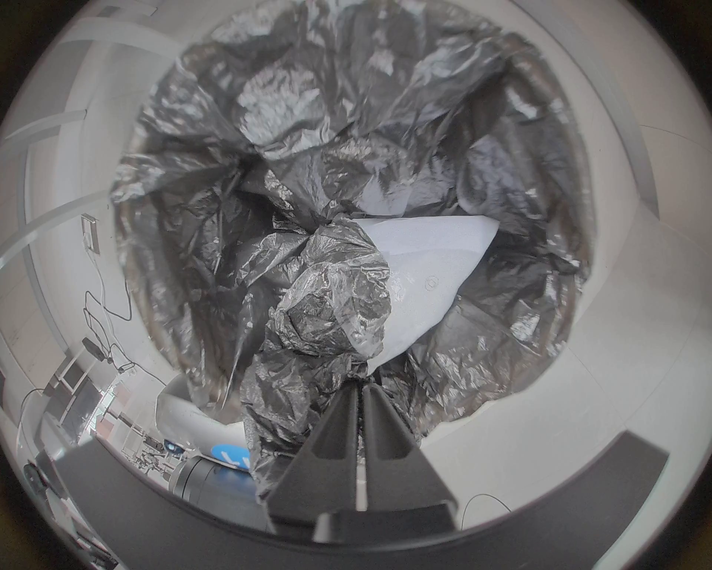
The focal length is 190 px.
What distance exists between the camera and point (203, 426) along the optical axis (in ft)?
0.61

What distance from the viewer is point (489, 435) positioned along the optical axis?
591mm

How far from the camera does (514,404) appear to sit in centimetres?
56.2

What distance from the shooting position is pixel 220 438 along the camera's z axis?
187 millimetres

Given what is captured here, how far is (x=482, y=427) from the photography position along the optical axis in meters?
0.64
